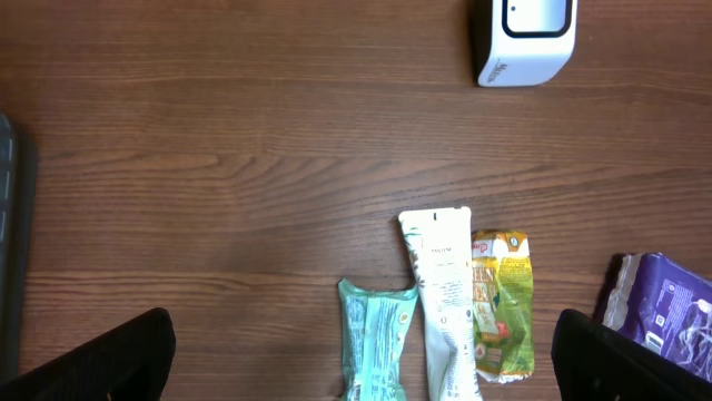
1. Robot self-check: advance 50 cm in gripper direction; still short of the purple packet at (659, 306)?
no
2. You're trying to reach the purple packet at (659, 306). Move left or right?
right
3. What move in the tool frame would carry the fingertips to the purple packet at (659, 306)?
right 28.2 cm, then down 16.3 cm, then forward 18.7 cm
